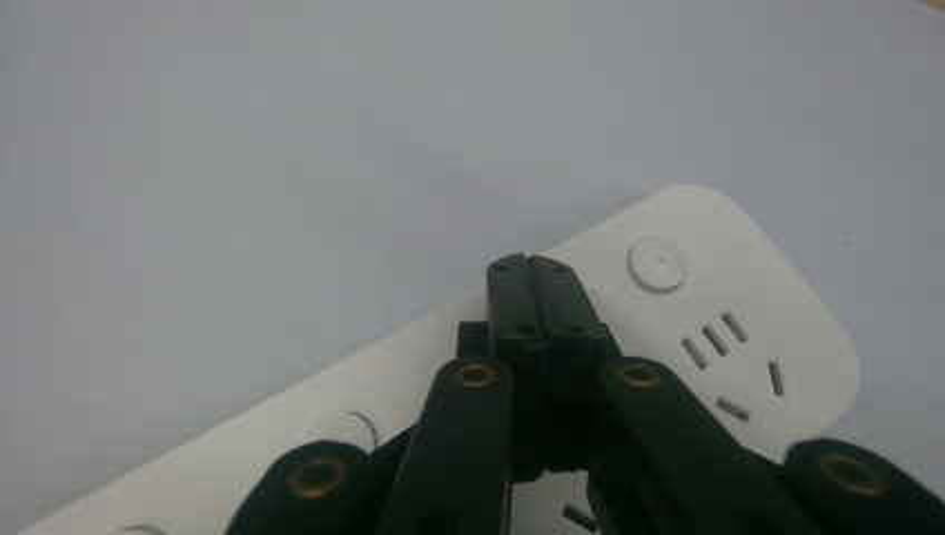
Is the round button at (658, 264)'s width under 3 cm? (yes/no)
yes
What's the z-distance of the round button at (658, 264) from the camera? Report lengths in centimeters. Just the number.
11.9
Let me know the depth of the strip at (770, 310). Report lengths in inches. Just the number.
4.7
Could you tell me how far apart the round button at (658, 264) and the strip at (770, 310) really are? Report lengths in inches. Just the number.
1.2
